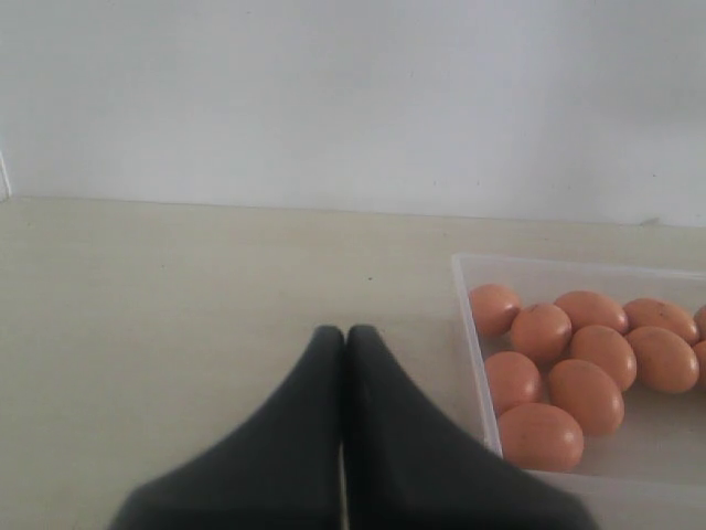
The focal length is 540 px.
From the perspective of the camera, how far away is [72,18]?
607mm

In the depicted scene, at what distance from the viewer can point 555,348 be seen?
39.8cm

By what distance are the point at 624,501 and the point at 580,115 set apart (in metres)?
0.433

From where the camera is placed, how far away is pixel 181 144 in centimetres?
67.4

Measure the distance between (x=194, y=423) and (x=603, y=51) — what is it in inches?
21.15

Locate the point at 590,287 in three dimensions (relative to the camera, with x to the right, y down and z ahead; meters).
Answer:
(0.204, 0.040, 0.465)

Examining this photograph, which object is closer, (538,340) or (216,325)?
(538,340)

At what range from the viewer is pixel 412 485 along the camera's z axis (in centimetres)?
5.9

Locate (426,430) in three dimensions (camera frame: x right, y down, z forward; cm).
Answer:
(1.0, 2.6, 7.5)

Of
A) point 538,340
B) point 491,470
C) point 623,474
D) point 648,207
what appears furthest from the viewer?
point 648,207

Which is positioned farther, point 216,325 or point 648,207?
point 648,207

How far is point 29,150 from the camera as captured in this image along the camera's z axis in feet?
2.283

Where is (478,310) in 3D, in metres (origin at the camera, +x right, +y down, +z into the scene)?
(0.102, 0.056, 0.436)

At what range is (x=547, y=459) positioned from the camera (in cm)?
31.7

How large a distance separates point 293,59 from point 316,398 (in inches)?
22.57

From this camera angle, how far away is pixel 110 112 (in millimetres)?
663

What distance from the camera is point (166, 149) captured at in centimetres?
67.9

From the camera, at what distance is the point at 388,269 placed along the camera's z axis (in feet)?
1.865

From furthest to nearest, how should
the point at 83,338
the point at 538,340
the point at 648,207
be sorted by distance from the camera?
the point at 648,207 > the point at 83,338 > the point at 538,340

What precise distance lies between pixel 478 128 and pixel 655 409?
358 millimetres

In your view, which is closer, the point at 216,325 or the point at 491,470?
the point at 491,470

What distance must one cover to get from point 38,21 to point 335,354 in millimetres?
673

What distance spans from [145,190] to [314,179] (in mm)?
225
